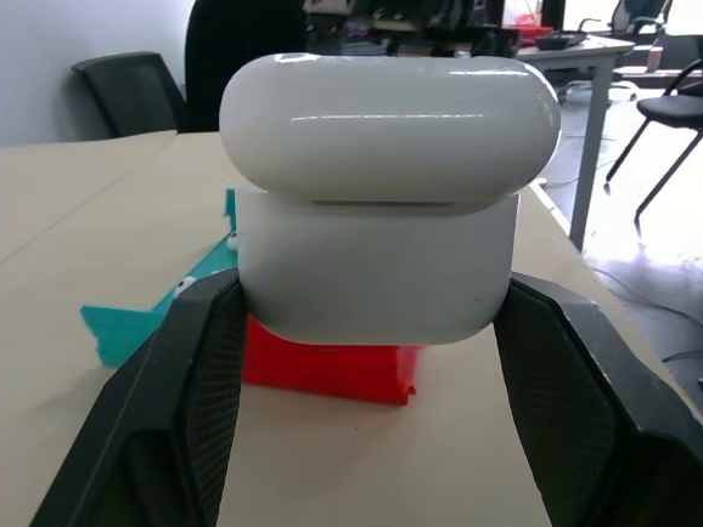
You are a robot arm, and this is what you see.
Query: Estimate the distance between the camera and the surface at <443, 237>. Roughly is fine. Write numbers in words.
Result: Three inches.
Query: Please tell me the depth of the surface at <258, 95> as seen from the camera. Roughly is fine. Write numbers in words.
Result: Three inches.
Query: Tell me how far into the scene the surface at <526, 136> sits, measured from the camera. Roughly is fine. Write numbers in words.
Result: Three inches.
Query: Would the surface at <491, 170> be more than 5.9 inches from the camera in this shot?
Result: Nope.
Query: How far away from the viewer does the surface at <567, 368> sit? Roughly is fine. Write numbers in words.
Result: Three inches.
